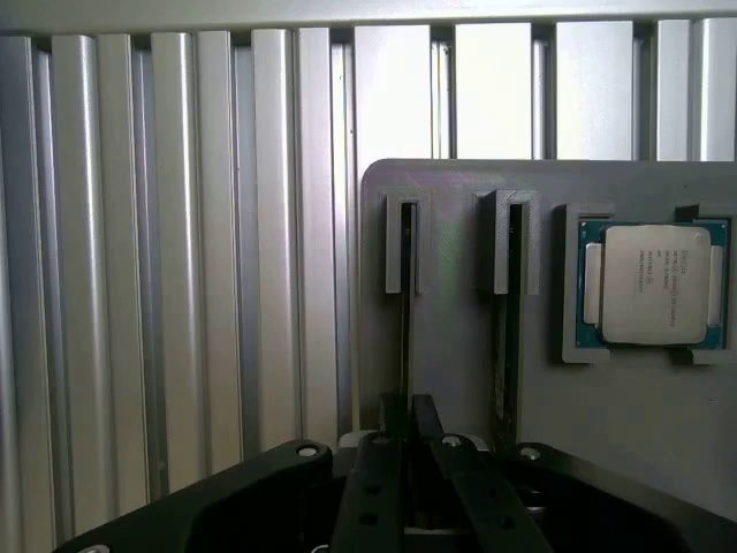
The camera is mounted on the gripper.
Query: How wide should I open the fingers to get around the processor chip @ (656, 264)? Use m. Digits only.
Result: 0.038
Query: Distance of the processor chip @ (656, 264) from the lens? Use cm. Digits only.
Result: 15.8
